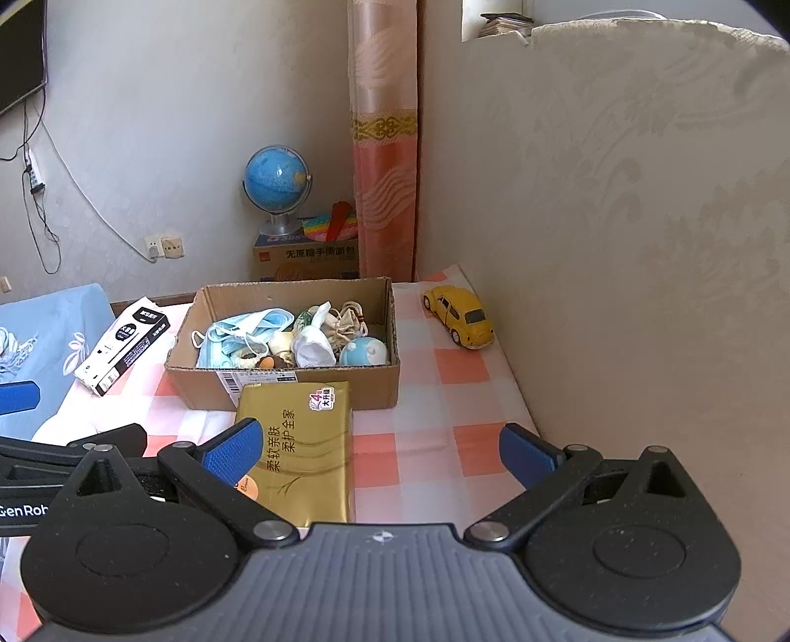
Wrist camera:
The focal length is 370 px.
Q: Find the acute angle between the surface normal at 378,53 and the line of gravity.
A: ~90°
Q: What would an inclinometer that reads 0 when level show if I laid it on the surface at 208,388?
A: ~87°
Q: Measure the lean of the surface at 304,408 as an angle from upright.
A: ~88°
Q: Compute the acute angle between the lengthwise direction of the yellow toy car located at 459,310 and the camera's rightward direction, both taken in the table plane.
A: ~60°
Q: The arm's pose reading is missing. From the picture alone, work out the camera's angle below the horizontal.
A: ~37°
